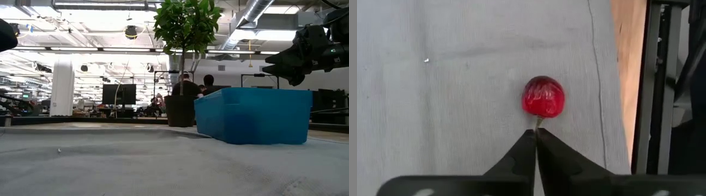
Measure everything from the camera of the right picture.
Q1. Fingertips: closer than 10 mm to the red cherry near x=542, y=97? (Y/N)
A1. N

